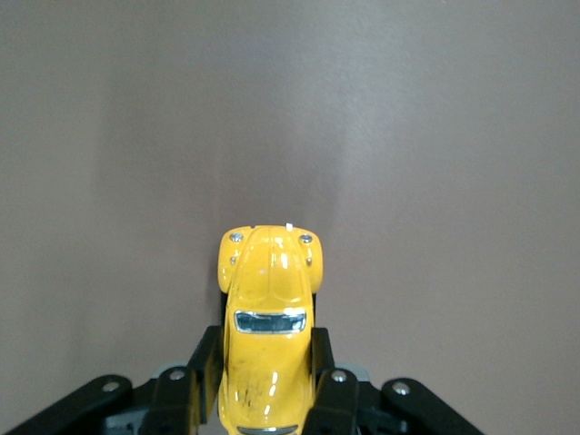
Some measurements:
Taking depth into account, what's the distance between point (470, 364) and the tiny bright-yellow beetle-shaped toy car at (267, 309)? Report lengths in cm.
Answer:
15.3 cm.
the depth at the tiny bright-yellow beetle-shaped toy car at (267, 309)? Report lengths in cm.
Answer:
14.0 cm.
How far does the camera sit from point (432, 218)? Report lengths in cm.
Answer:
21.3 cm.
